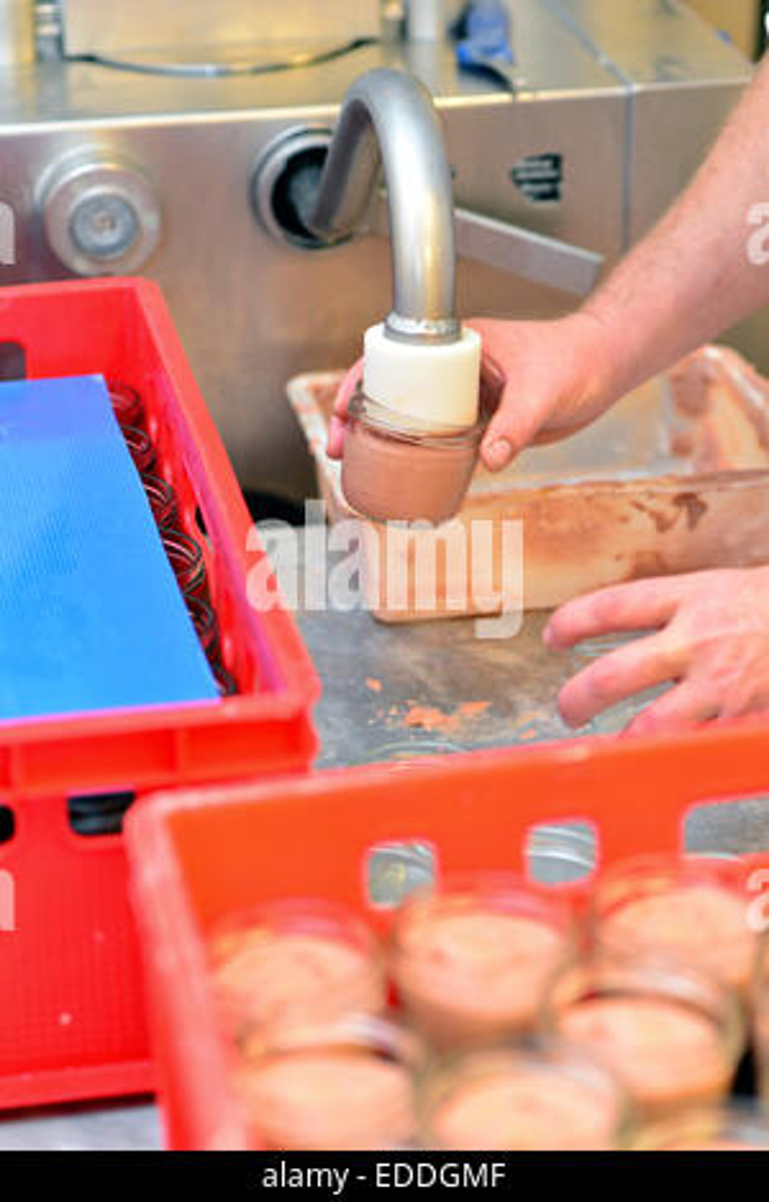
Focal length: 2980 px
**Question:** Can you estimate how long the glass jar at <524, 1100> is (meters)?
**Answer:** around 0.09 m

**Question:** Please check if the metal lever at <513, 249>'s width goes beyond 0.073 m. True or false?
**Answer:** False.

**Question:** How far do you reckon the glass jar at <524, 1100> is from the metal lever at <513, 249> (meters)?
**Answer:** That's roughly 0.92 m.

**Question:** Along the viewing direction, how far away is the glass jar at <524, 1100> (meters)?
**Answer:** 1.23 m, roughly.

